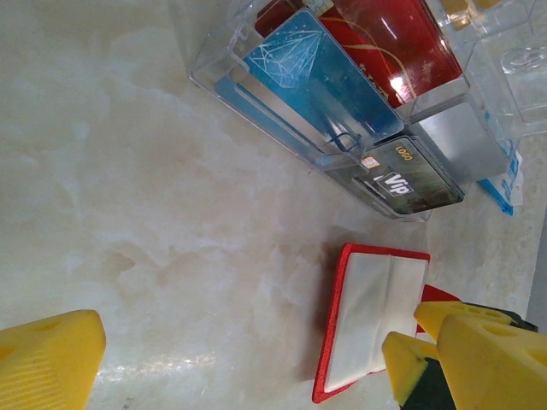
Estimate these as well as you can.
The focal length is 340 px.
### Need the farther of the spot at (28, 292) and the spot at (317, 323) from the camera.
the spot at (317, 323)

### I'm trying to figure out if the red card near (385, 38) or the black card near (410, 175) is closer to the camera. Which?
the red card

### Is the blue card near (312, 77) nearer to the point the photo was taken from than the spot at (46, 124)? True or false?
false

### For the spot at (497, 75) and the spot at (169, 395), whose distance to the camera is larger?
the spot at (497, 75)

